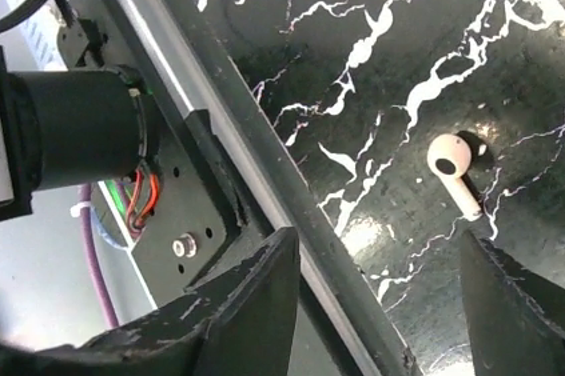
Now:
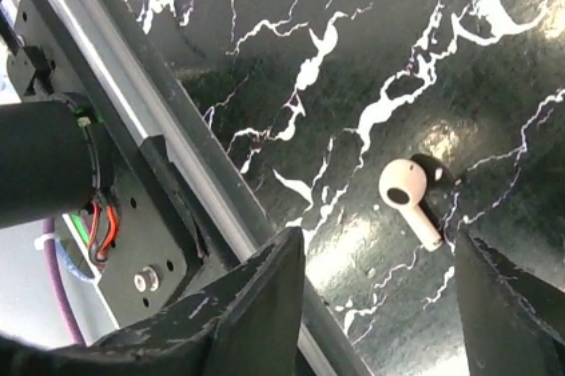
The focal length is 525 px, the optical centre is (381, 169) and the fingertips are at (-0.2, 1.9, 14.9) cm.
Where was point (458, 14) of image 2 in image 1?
[512, 0]
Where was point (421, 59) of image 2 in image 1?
[473, 41]
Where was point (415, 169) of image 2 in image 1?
[461, 143]
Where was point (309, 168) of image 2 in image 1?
[354, 142]
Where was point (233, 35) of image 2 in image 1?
[288, 14]
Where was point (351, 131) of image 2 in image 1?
[400, 107]
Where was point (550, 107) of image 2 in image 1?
out of view
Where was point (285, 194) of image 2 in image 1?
[329, 166]
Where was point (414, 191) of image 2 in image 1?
[461, 163]
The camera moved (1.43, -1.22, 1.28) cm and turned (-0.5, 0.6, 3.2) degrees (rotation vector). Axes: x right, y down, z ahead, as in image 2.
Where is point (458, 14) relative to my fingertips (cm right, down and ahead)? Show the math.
In image 1: (512, 0)
Lens distortion: small
With the camera's turn undone = (512, 0) rotated by (0.5, -0.6, -3.2) degrees = (497, -12)
Parallax in x = 497 - 458 = 39 px
Pixels from centre = 497 - 381 = 116 px
Depth = (focal length × move right - pixels from centre × move ahead) / parallax = (525 × 1.43 - 116 × 1.28) / 39 = (750.75 - 148.48) / 39 = 602.27 / 39 = 15.4 cm
Right of the camera = (x - centre x) × depth / focal length = (458 - 381) × 15.4 / 525 = 2.3 cm
Down from the camera = (y - centre y) × depth / focal length = (14 - 169) × 15.4 / 525 = -4.5 cm
Offset = (right, down, depth) - fingertips = (2.3, -4.5, 15.4) - (-0.2, 1.9, 14.9) = (2.5, -6.4, 0.5) cm
Between the fingers? no
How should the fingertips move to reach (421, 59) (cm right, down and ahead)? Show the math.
In image 1: (473, 41)
Lens distortion: small
With the camera's turn undone = (473, 41) rotated by (0.5, -0.6, -3.2) degrees = (460, 32)
Parallax in x = 460 - 421 = 39 px
Pixels from centre = 460 - 381 = 79 px
Depth = (focal length × move right - pixels from centre × move ahead) / parallax = (525 × 1.43 - 79 × 1.28) / 39 = (750.75 - 101.12) / 39 = 649.63 / 39 = 16.7 cm
Right of the camera = (x - centre x) × depth / focal length = (421 - 381) × 16.7 / 525 = 1.3 cm
Down from the camera = (y - centre y) × depth / focal length = (59 - 169) × 16.7 / 525 = -3.5 cm
Offset = (right, down, depth) - fingertips = (1.3, -3.5, 16.7) - (-0.2, 1.9, 14.9) = (1.5, -5.4, 1.8) cm
Between the fingers? no
